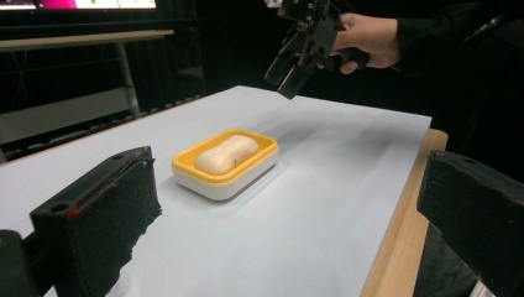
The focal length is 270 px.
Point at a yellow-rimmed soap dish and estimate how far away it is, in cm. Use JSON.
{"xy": [219, 187], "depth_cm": 29.8}
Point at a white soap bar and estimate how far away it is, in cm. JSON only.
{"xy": [216, 161], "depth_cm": 32.0}
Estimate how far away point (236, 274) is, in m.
0.228
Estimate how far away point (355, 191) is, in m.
0.329
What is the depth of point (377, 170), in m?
0.373
